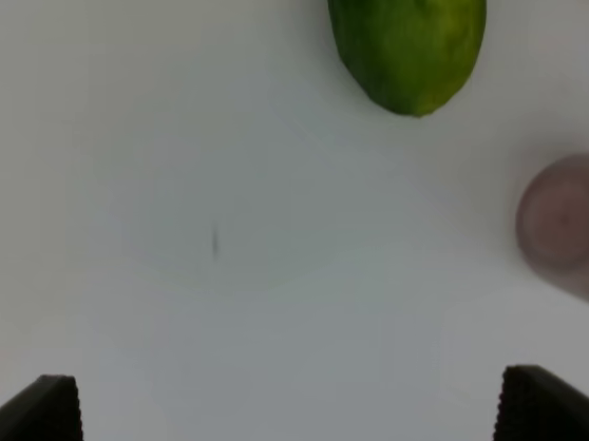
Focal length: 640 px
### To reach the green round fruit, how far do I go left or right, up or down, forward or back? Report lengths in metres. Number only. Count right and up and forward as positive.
(0.05, 0.05, 0.15)

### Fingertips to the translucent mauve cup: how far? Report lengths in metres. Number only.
0.19

